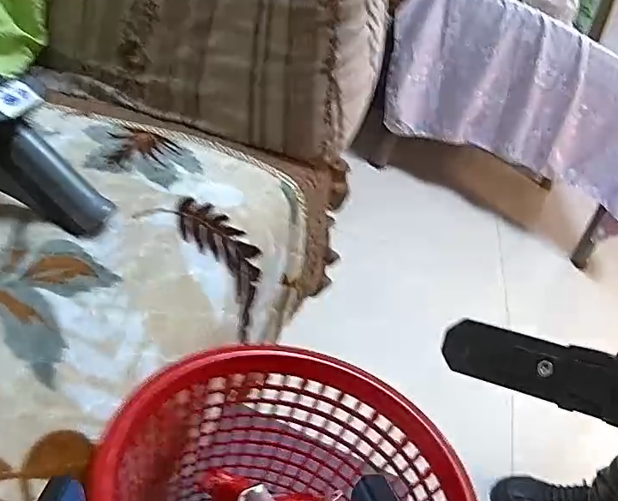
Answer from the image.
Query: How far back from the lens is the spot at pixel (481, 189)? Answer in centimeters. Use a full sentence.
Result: Seen from the camera, the spot at pixel (481, 189) lies at a depth of 209.8 cm.
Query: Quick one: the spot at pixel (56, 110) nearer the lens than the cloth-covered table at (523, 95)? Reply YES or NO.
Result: YES.
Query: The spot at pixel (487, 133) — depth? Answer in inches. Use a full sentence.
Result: Relative to the camera, the spot at pixel (487, 133) sits at a depth of 69.3 in.
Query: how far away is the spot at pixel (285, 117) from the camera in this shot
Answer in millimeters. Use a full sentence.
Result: In this image, the depth of the spot at pixel (285, 117) is roughly 570 mm.
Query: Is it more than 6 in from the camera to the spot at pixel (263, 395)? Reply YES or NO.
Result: YES.
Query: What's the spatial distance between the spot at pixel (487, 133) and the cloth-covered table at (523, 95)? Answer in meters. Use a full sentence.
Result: Going straight from the spot at pixel (487, 133) to the cloth-covered table at (523, 95) covers 0.197 m.
